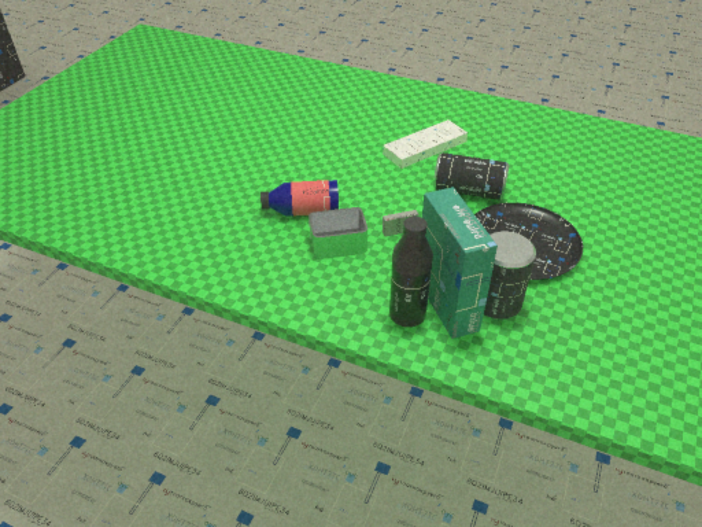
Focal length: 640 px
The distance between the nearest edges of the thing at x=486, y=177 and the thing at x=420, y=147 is 5.8 centimeters.
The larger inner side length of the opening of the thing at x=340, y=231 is 8.0 centimeters.
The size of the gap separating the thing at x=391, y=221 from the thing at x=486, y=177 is 8.8 centimeters.
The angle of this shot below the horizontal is 43 degrees.
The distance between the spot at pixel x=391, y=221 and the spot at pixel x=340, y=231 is 8.7 centimeters.
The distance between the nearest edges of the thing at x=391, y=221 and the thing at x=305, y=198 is 7.8 centimeters.
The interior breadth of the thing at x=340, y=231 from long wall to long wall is 5.7 centimeters.
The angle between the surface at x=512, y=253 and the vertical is 90 degrees.
